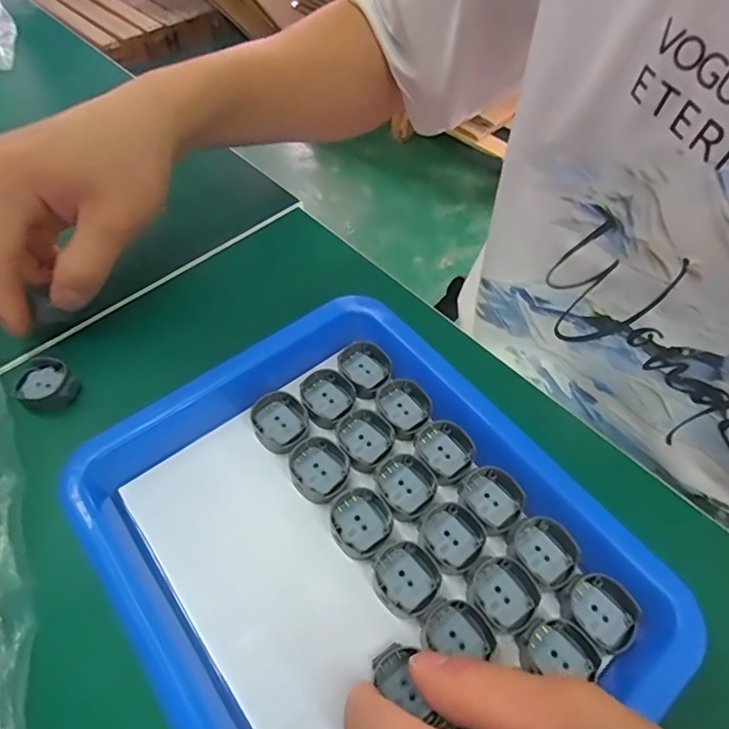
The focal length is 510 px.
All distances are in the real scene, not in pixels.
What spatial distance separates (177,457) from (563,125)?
23.6cm

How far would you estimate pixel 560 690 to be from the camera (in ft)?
0.48

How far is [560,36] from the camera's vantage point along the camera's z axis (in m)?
0.21

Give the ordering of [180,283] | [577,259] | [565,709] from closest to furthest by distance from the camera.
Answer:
[565,709] < [577,259] < [180,283]

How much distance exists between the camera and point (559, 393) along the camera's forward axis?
29.0 centimetres

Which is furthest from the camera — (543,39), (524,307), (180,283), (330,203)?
(330,203)

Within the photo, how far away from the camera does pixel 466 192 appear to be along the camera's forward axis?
5.098ft

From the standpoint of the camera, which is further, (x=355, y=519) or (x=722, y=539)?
(x=722, y=539)

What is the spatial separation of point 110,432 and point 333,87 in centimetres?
26.4

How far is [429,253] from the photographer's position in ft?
4.59

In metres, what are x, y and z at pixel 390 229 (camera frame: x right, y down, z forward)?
(0.074, -0.391, 1.472)

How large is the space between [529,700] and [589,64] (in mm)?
234

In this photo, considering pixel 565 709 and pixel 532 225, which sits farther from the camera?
pixel 532 225

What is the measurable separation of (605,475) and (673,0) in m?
0.23

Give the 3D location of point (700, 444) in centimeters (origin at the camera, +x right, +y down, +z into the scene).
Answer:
(15.5, 3.7, 23.4)

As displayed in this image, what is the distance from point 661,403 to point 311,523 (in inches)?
6.89

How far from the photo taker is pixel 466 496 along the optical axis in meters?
0.23

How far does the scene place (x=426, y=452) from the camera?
0.793 feet

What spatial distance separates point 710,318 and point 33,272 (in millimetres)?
333

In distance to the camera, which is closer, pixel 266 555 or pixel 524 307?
pixel 266 555

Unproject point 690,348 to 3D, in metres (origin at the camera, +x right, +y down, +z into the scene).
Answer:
(0.143, -0.007, 0.223)

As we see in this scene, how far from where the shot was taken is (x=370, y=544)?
0.22 m

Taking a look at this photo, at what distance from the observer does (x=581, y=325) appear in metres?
0.27
